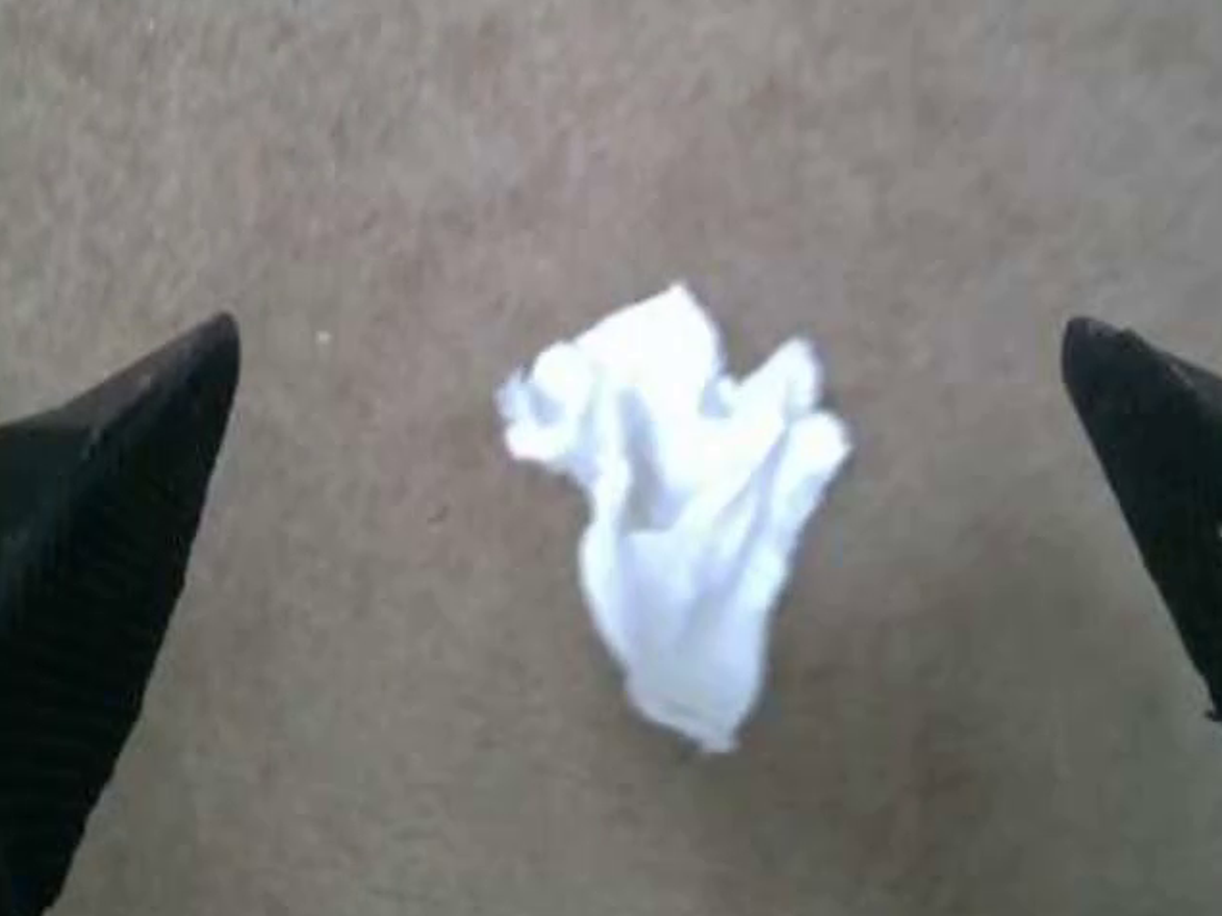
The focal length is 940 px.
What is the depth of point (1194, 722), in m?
0.232
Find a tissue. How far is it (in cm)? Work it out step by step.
Position in the image: (680, 510)
Edges: (579, 576), (851, 444)
Span in the image = √((851 − 579)² + (576 − 444)²) = 302 px
Physical span ≈ 8.0 cm
Distance = focal length × physical span / span in the image = 940 × 8.0 / 302 = 24.9 cm
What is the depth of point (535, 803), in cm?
23.2
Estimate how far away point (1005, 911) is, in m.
0.220
